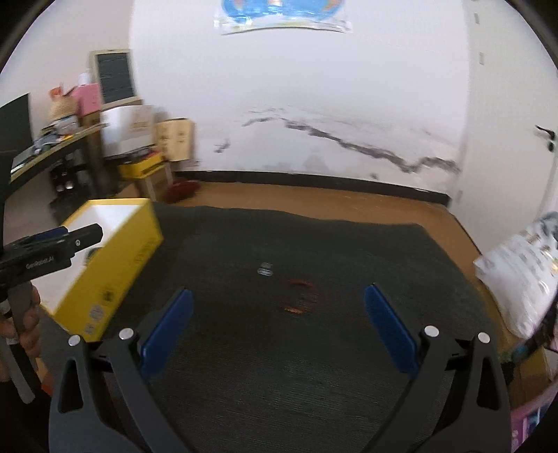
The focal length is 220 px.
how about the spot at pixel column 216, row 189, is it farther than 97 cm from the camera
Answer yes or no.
Yes
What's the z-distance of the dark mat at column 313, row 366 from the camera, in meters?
0.232 m
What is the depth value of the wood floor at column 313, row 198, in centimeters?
151.7 cm
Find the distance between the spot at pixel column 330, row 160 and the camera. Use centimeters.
151.1 cm
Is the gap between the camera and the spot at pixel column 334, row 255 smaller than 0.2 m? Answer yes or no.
No
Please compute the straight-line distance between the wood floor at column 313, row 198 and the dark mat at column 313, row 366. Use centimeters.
135.7 cm
